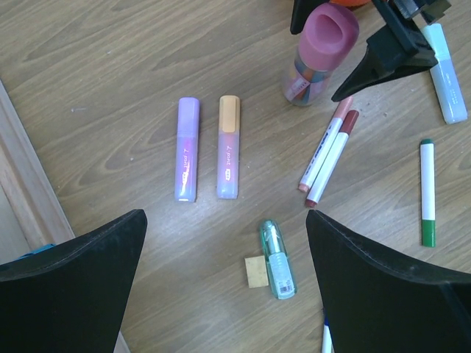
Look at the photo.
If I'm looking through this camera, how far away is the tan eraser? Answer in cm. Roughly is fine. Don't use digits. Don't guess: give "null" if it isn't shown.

thirty-one centimetres

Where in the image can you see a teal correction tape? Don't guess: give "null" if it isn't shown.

(277,259)

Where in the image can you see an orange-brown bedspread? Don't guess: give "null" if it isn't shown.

null

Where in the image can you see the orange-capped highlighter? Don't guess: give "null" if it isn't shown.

(229,157)

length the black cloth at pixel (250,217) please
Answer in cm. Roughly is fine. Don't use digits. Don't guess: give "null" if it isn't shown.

null

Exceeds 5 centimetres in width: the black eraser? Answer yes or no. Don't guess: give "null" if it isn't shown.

null

